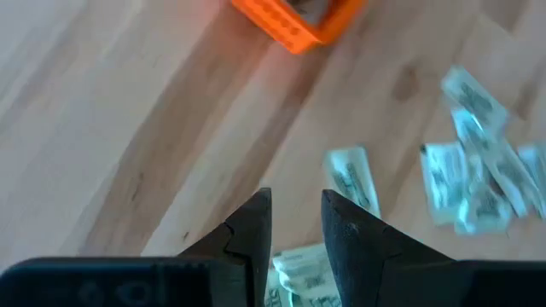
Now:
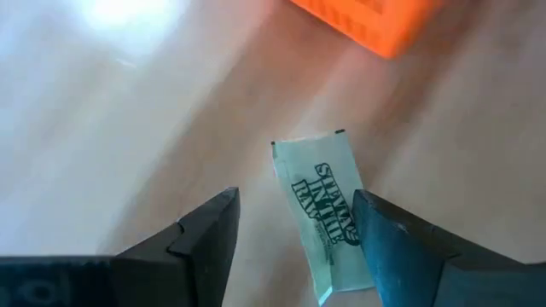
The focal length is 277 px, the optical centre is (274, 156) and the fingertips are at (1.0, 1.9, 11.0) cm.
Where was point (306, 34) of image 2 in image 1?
[244, 31]
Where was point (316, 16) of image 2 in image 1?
[253, 22]
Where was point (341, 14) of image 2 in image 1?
[271, 27]
